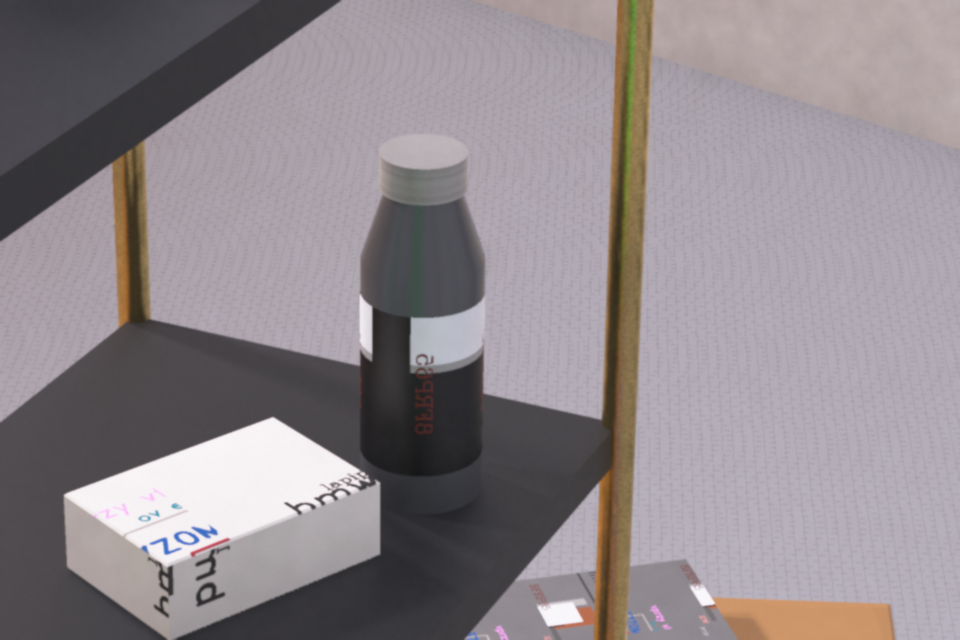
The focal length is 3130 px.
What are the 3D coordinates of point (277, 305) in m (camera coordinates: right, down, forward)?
(-0.223, -0.016, 3.442)

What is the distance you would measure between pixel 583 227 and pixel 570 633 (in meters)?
2.192

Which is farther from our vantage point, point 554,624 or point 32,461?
point 554,624

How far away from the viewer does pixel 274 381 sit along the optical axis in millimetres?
1170

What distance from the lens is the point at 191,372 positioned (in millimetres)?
1175

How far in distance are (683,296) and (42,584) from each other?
8.112ft

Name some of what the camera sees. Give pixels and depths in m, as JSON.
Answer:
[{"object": "bottle", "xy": [422, 330], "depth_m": 1.051}]

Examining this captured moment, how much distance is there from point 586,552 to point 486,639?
152.3 centimetres

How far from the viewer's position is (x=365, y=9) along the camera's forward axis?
4.266 m

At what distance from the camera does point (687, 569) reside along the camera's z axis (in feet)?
4.977

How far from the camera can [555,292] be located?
348.3 centimetres

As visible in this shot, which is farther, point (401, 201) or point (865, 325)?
point (865, 325)

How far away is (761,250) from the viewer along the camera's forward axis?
11.780 ft

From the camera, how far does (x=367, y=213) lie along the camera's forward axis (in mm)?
3665

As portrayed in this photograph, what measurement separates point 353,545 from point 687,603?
0.468m

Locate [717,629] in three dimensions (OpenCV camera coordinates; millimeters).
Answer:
(111, 145, 1468)

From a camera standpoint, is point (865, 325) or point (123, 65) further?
point (865, 325)

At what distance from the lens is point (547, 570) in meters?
2.945
